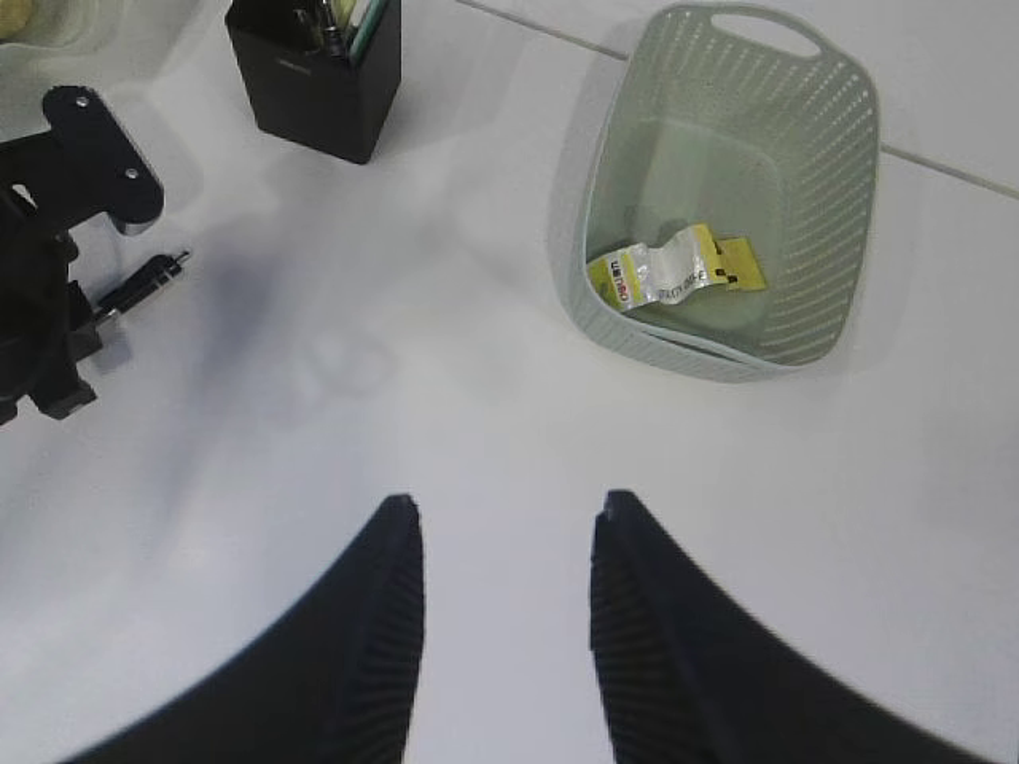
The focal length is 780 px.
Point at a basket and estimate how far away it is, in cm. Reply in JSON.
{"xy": [734, 134], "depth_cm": 53.9}
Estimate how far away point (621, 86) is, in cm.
45.7
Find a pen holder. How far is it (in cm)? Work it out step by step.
Position in the image: (312, 99)
Opposite edges: (244, 81), (398, 81)
Span in pixels = 398 - 244 = 154 px
Actual span ~ 9.5 cm
Distance = focal length * actual span / span in pixels = 780 * 9.5 / 154 = 48.1 cm
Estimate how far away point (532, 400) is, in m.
0.48
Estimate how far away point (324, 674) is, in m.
0.07
